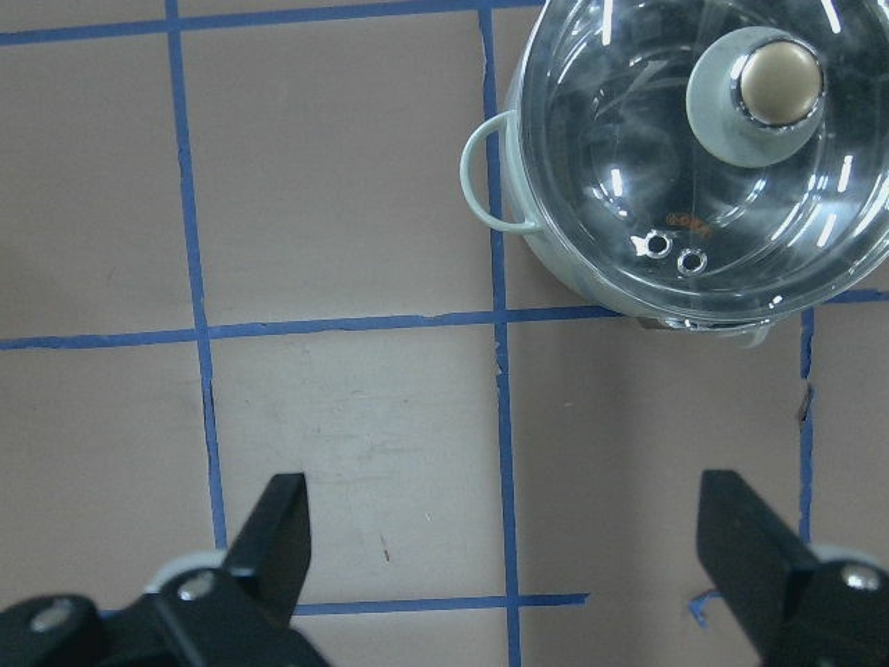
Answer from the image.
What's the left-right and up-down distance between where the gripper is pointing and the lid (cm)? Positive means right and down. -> 11.2, -9.7
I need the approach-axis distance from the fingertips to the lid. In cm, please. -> 20.2
